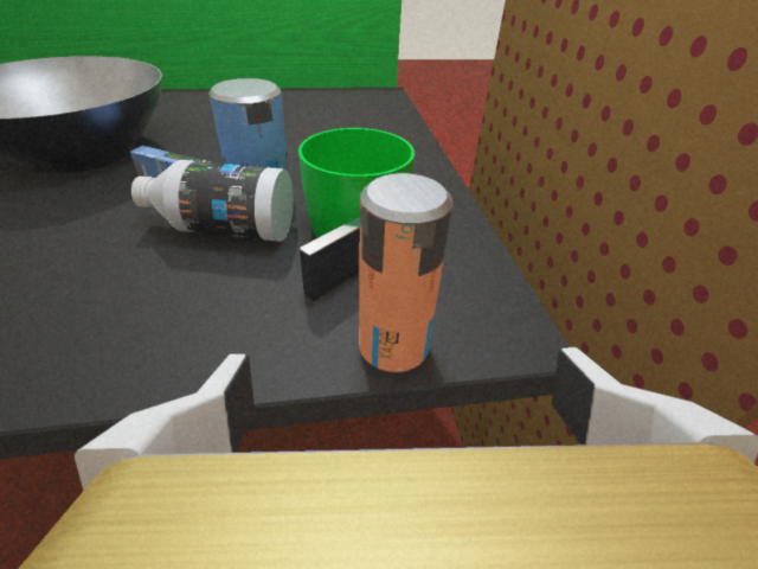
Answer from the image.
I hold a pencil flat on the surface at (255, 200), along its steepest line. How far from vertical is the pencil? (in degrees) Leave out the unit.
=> 35
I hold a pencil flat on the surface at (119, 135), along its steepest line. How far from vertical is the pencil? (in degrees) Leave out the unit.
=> 37
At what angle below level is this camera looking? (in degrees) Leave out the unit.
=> 41
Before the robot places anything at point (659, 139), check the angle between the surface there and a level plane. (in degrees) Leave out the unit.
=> 90
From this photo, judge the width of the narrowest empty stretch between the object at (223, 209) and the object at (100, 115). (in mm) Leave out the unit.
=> 105
